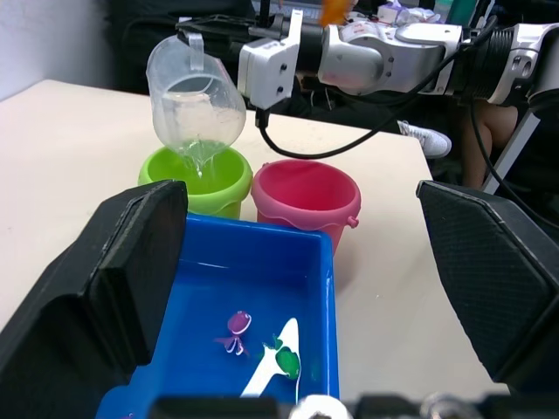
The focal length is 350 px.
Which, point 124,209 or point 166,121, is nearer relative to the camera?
point 124,209

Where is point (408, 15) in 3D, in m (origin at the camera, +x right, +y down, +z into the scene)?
(0.386, -0.590, 1.022)

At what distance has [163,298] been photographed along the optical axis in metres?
0.078

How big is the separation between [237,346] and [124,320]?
0.233 metres

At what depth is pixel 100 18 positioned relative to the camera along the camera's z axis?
0.820m

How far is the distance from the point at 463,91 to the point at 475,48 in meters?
0.037

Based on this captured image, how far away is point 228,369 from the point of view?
26.4 cm

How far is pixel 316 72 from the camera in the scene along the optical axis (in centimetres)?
31.2

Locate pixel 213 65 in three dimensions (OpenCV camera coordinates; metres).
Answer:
(-0.059, -0.126, 0.295)

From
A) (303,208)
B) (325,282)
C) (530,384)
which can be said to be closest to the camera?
(530,384)

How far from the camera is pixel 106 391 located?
65 mm

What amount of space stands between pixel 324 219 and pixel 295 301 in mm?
83

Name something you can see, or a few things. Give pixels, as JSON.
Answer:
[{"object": "clear cup", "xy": [194, 98]}]

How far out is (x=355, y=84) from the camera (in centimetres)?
31.2

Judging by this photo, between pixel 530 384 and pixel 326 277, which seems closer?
pixel 530 384

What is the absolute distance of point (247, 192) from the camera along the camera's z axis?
350mm

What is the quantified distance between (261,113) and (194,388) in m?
0.232

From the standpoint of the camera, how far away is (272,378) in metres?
0.260
